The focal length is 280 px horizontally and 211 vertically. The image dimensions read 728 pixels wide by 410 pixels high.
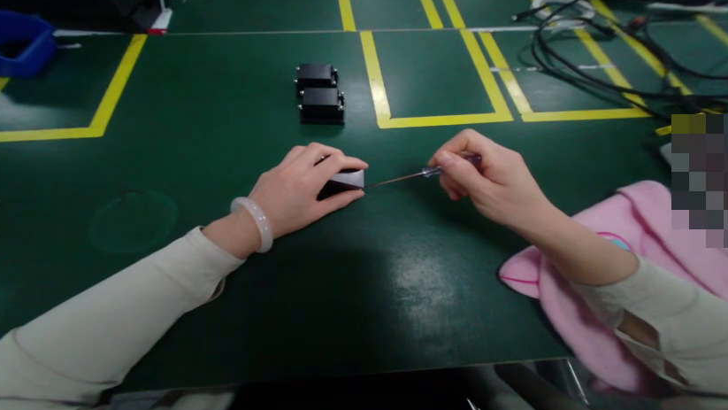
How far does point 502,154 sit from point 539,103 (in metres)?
0.274

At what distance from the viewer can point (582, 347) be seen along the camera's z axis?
26.8 centimetres

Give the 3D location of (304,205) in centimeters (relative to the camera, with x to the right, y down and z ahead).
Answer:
(-5.5, 0.0, 26.2)

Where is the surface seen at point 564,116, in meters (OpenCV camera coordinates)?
(0.279, -0.166, 0.382)

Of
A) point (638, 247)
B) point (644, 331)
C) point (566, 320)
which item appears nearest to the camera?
point (644, 331)

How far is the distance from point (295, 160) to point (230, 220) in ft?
0.308

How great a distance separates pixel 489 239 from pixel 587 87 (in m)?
0.364

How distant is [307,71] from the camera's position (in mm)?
349

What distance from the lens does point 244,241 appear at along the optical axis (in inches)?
9.78

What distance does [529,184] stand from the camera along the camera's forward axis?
8.60 inches

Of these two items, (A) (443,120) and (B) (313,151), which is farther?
(A) (443,120)

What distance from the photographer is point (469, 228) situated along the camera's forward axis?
12.88 inches

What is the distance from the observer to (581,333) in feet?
0.893

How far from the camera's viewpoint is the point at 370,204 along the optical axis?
317mm

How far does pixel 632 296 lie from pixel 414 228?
7.02 inches

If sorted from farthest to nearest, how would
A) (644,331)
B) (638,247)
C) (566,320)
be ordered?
(638,247) > (566,320) > (644,331)

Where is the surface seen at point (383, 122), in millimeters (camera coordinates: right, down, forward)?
(26, -149, 362)

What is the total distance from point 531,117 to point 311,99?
0.996ft

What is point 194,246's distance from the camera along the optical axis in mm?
239

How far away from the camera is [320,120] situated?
35.1 centimetres

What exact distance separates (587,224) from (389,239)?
20.9 cm
